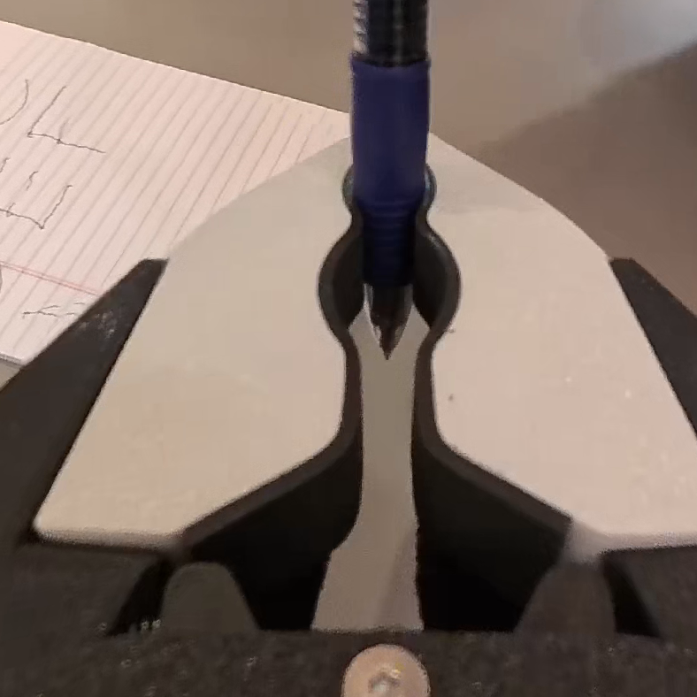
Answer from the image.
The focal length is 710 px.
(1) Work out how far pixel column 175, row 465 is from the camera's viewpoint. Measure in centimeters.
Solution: 7.4 cm or so.
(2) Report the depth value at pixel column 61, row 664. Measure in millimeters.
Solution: Approximately 58 mm.
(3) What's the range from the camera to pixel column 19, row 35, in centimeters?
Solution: About 27.9 cm from the camera.
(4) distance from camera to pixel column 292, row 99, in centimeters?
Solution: It's 26.8 cm away.
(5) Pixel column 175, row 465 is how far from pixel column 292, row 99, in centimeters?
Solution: 22.4 cm
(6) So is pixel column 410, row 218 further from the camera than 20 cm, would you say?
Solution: Nope
